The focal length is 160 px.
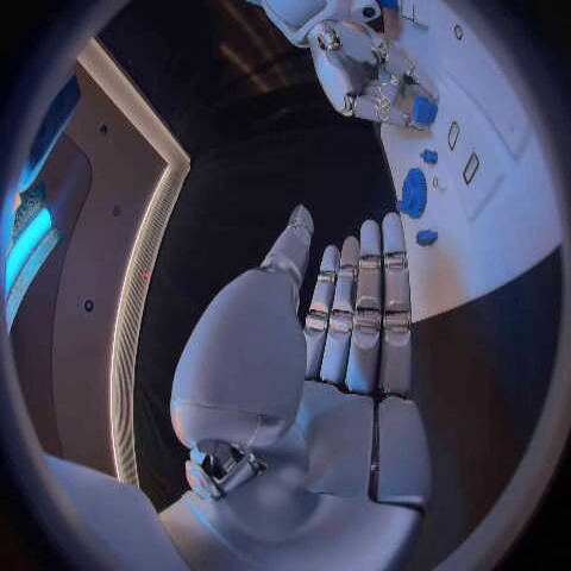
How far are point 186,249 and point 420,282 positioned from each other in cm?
133.6

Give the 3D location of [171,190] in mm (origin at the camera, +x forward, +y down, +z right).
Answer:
(1407, -840, -1301)

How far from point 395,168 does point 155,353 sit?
60.18 inches

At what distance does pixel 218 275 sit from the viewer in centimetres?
88.2

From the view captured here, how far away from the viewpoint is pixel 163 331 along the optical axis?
951mm

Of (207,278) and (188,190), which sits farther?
(188,190)

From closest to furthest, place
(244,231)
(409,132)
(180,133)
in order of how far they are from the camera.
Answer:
(409,132) < (244,231) < (180,133)

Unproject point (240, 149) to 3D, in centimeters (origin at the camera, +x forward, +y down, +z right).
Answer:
(115.7, -92.5, -40.3)

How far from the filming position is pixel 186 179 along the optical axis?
146.6 cm

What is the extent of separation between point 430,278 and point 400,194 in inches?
6.46

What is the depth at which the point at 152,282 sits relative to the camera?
1166mm

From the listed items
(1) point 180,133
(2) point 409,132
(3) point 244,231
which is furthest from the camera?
(1) point 180,133

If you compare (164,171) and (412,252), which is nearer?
(412,252)

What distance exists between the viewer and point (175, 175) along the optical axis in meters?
1.437

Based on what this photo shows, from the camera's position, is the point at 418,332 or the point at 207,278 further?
the point at 207,278

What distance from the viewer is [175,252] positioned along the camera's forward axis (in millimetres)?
1124

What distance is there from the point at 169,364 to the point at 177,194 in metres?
1.427

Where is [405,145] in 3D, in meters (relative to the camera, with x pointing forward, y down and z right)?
(0.197, -0.196, 0.206)

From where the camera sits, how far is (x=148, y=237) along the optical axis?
120.8cm

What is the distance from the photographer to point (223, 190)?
109.1 centimetres

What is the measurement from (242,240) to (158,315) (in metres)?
0.862

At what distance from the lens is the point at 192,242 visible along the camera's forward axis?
1.068m

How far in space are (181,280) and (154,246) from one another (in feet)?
2.224
